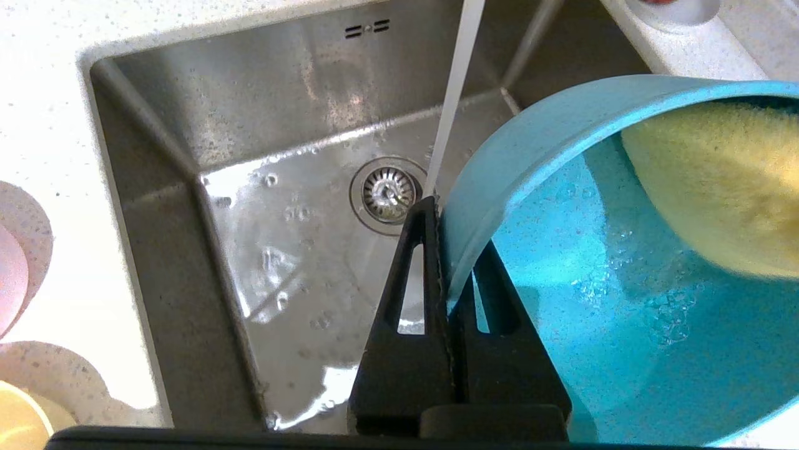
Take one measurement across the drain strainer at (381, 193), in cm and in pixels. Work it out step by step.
True span ≈ 11.0 cm
Opposite edges: (365, 224), (402, 158)
Span in the image = sqrt((402 - 365)^2 + (224 - 158)^2) = 76 px
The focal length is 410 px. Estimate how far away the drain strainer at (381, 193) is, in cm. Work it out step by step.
Distance from the camera = focal length * true span / span in the image = 410 * 11.0 / 76 = 59.3 cm
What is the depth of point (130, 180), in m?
0.325
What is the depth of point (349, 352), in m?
0.486
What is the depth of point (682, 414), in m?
0.156
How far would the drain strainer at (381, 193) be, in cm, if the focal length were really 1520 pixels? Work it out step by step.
Distance from the camera = focal length * true span / span in the image = 1520 * 11.0 / 76 = 220.0 cm
